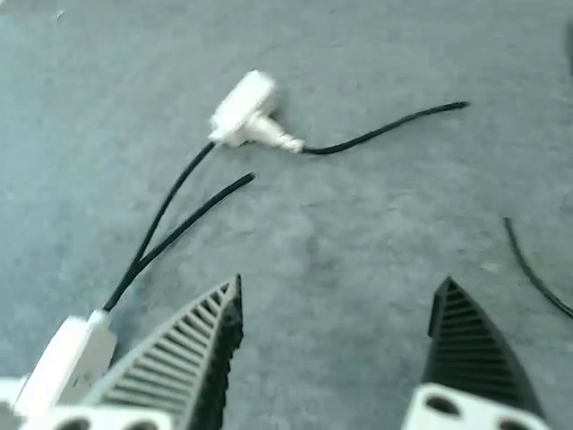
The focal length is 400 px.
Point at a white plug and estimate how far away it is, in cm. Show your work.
Position in the image: (239, 121)
Endpoints: (256, 141), (262, 72)
Size in the image = sqrt((262 - 256)**2 + (141 - 72)**2) = 69 px
True size ~ 4.6 cm
Depth = focal length * true size / size in the image = 400 * 4.6 / 69 = 26.7 cm
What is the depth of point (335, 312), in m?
0.22
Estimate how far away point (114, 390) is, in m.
0.08
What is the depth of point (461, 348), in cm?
9.0
